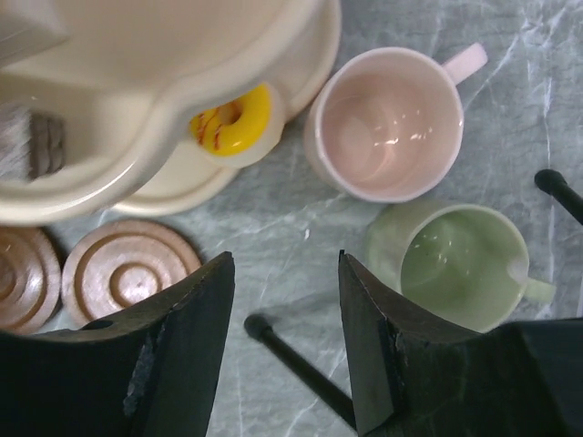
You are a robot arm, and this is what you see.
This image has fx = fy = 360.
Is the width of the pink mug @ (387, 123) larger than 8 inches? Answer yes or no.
No.

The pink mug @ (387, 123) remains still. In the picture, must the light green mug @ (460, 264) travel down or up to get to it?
up

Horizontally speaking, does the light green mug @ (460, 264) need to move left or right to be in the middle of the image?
left

